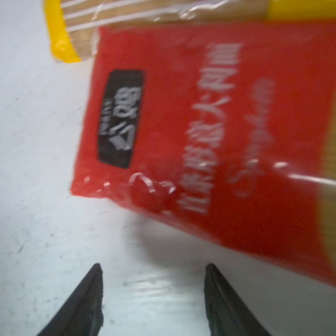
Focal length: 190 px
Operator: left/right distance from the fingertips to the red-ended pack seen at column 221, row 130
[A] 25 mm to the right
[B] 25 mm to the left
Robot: [A] 25 mm to the right
